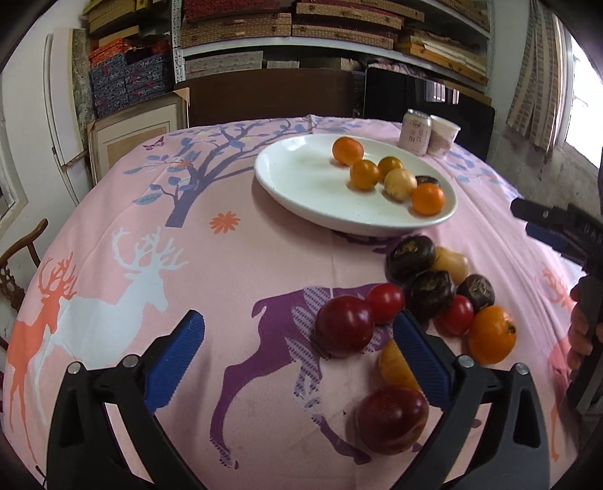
What's the camera's distance to the white oval plate at pixel (301, 185)? In cm, please.
Answer:
27.6 centimeters
What's the camera's distance to the pink drink can at pixel (414, 132)? In cm, please.
Answer:
38.2 centimeters
What's the camera's distance to the red plum at pixel (392, 419)? In cm, please.
Answer:
7.9 centimeters
What's the camera's distance to the paper cup at pixel (444, 136)? In cm, please.
Answer:
37.2 centimeters
What's the camera's distance to the pale yellow fruit at pixel (400, 184)? In cm, please.
Answer:
24.2 centimeters
What's the camera's distance to pixel (460, 170)? In cm, please.
Answer:
37.1 centimeters
